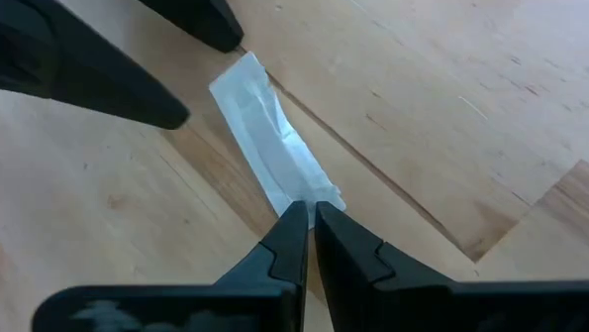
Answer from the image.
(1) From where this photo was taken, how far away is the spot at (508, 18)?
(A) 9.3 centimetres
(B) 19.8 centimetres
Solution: (A) 9.3 centimetres
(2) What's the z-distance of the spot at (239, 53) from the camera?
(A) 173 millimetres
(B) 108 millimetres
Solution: (B) 108 millimetres
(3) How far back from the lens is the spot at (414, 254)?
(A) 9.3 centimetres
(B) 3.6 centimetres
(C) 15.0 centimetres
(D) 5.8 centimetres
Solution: (A) 9.3 centimetres
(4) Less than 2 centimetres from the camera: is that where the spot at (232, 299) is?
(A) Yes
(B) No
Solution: (B) No
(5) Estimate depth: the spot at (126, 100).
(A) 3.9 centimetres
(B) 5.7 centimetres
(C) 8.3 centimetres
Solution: (C) 8.3 centimetres
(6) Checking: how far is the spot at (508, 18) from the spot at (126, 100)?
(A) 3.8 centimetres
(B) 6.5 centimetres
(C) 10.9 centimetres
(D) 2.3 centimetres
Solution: (C) 10.9 centimetres
